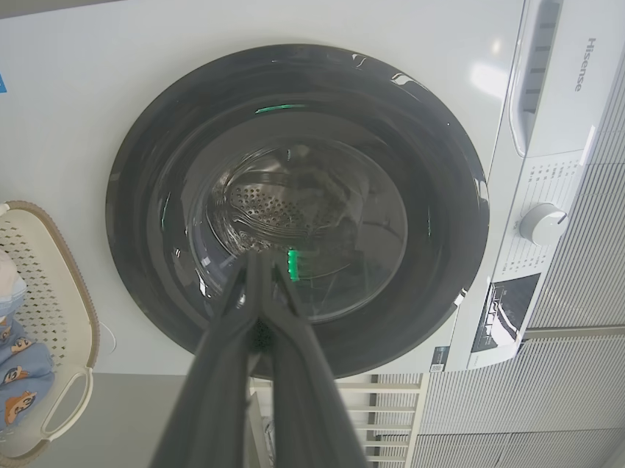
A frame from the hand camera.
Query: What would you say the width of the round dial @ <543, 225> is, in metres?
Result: 0.053m
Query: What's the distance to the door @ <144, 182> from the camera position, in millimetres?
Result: 439mm
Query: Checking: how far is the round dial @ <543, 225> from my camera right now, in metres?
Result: 0.459m
